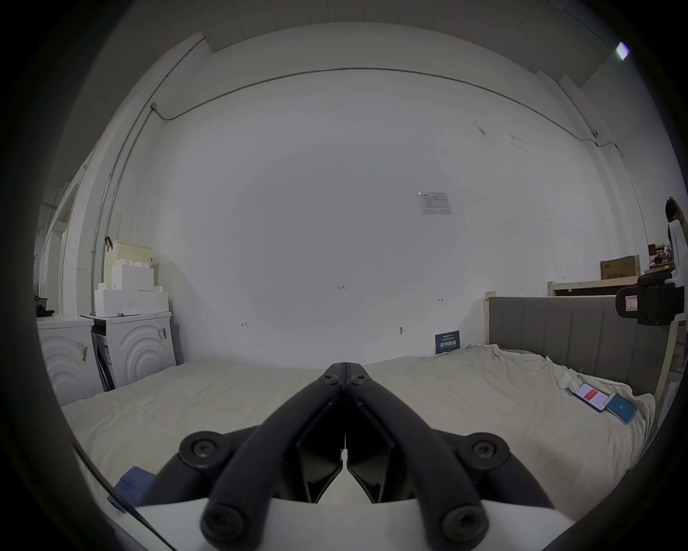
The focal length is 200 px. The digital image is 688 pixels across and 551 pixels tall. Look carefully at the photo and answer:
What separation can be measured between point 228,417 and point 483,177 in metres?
2.077

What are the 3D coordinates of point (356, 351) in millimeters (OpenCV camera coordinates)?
(72, 442, 1140)

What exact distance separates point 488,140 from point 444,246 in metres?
1.238

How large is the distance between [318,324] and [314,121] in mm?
1502

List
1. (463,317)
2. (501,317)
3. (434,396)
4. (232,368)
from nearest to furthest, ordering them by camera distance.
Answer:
(434,396)
(501,317)
(232,368)
(463,317)

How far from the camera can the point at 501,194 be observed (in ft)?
3.964

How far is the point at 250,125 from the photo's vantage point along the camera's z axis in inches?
51.25

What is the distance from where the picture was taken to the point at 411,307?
116.0 centimetres

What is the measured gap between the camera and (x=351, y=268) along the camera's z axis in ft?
3.895

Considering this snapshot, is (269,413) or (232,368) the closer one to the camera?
(269,413)

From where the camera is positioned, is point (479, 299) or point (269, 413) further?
point (479, 299)

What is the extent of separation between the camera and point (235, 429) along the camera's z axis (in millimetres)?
457

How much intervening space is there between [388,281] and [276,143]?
1296 millimetres

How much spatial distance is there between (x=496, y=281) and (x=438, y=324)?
54.3 cm

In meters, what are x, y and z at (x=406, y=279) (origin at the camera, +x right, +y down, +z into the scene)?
(0.367, 0.021, 1.175)

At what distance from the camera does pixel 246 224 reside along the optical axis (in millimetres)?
1223

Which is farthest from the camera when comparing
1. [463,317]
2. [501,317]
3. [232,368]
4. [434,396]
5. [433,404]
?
[463,317]

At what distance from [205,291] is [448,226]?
1.699 m

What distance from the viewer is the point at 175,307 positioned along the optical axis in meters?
1.185

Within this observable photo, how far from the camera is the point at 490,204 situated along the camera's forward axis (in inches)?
47.38

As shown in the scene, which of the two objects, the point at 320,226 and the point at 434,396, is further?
the point at 320,226

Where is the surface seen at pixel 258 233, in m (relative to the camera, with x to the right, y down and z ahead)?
(-0.551, -0.275, 1.216)

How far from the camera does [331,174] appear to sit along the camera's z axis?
4.067ft
